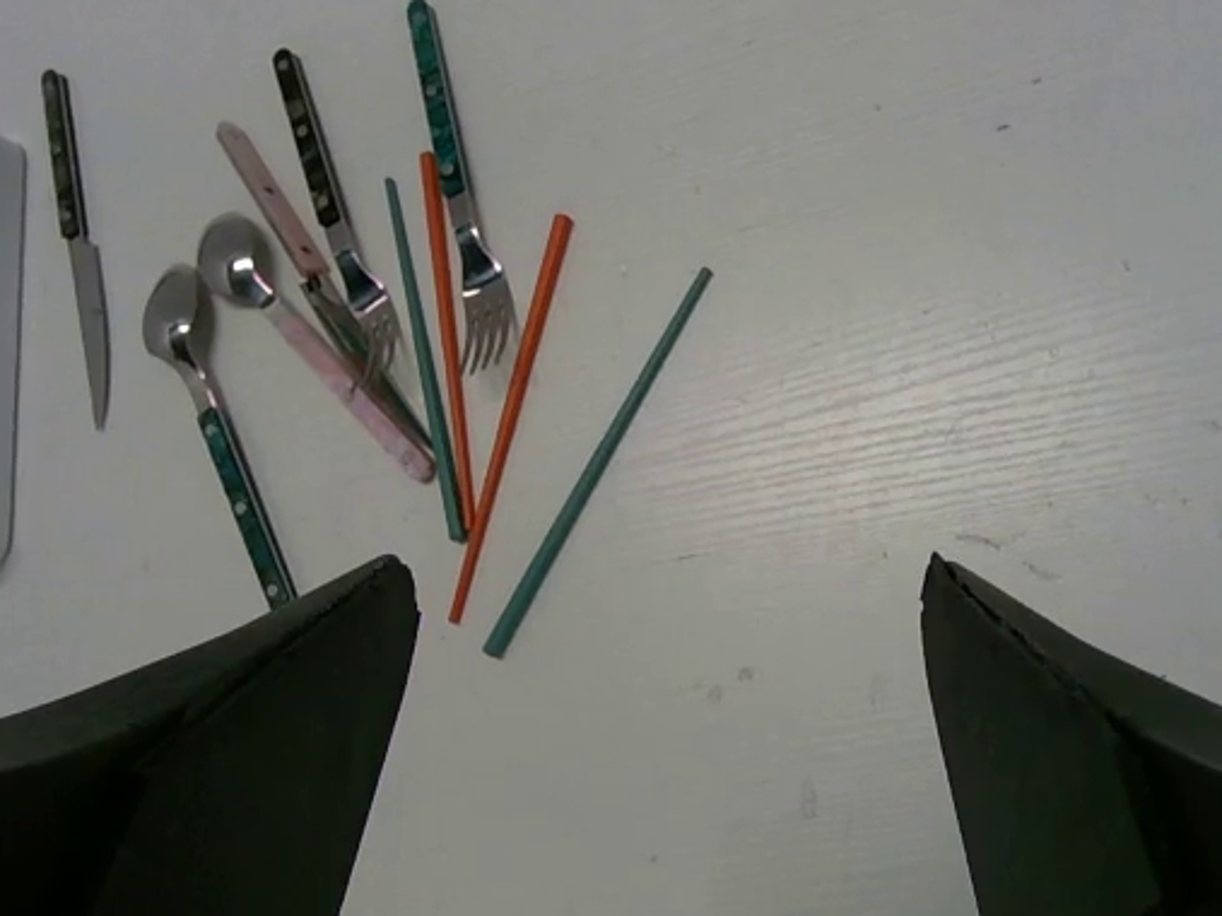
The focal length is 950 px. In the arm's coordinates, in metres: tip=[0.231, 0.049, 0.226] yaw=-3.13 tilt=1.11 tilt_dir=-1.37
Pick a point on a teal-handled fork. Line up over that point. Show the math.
Teal-handled fork: pixel (454, 174)
Going straight down, the gripper lands at: (898, 623)
Error right in the picture: about -0.198 m
Error up in the picture: about 0.209 m
Picture right, in the arm's axes = (cos(yaw), sin(yaw)) = (cos(-3.13), sin(-3.13)) = (-1.000, -0.012)
Picture up, in the arm's axes = (-sin(yaw), cos(yaw)) = (0.012, -1.000)
Move = error right * picture right + error up * picture up = -0.198 * (-1.000, -0.012) + 0.209 * (0.012, -1.000) = (0.201, -0.207) m
Target = tip + move = (0.231, 0.049) + (0.201, -0.207) = (0.432, -0.158) m
Length of the move = sqrt(0.201^2 + (-0.207)^2) = 0.289 m
Lined up before moving (within 0.02 m)? 0.289 >= 0.02, so no
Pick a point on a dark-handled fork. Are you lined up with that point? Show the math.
Dark-handled fork: pixel (333, 198)
Going straight down, the gripper lands at: (898, 623)
Error right in the picture: about -0.270 m
Error up in the picture: about 0.210 m
Picture right, in the arm's axes = (cos(yaw), sin(yaw)) = (cos(-3.13), sin(-3.13)) = (-1.000, -0.012)
Picture up, in the arm's axes = (-sin(yaw), cos(yaw)) = (0.012, -1.000)
Move = error right * picture right + error up * picture up = -0.270 * (-1.000, -0.012) + 0.210 * (0.012, -1.000) = (0.273, -0.207) m
Target = tip + move = (0.231, 0.049) + (0.273, -0.207) = (0.504, -0.158) m
Length of the move = sqrt(0.273^2 + (-0.207)^2) = 0.343 m
Lined up (within 0.02 m)? 0.343 >= 0.02, so no
